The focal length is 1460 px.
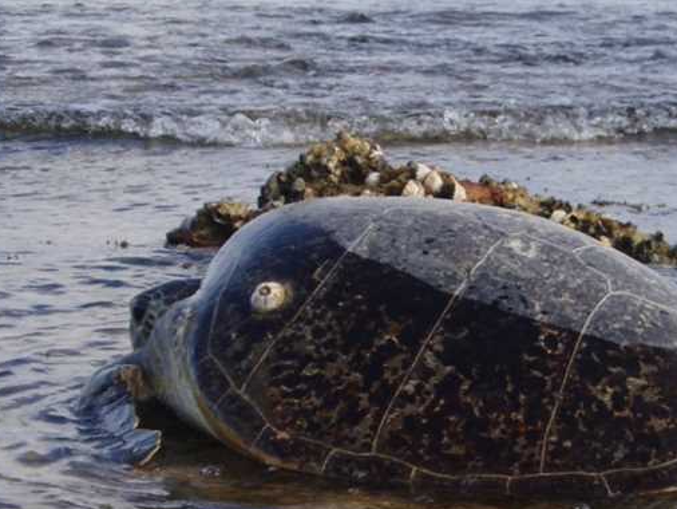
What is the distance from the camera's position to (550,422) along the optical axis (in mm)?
3732

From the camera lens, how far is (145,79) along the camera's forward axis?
1259 centimetres

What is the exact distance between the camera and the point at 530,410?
3.75m

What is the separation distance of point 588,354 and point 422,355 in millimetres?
438

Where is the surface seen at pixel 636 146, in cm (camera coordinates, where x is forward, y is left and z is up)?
(1067, -218, 79)

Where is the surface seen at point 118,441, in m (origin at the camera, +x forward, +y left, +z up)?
(4.18, 0.63, -0.54)

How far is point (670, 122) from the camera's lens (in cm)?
1131

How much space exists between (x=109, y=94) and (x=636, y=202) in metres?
5.11

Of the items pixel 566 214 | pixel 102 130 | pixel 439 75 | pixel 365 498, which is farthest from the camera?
pixel 439 75

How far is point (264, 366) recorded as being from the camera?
4.07 m

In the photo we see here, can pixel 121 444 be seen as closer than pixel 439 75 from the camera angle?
Yes

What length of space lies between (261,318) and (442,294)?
0.54 meters

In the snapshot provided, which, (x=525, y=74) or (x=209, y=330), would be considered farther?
(x=525, y=74)

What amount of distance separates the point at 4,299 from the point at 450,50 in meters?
9.64

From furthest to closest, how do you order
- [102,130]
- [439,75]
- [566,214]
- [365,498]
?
[439,75]
[102,130]
[566,214]
[365,498]

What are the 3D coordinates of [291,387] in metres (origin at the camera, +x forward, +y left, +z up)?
(4.00, 0.13, -0.37)

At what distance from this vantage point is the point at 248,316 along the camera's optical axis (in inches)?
164

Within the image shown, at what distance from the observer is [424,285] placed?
13.1ft

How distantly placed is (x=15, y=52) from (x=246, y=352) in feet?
34.3

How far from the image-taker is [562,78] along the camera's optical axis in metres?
13.3

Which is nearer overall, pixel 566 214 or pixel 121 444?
pixel 121 444

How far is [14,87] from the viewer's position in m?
12.1

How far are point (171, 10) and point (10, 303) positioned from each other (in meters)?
13.0
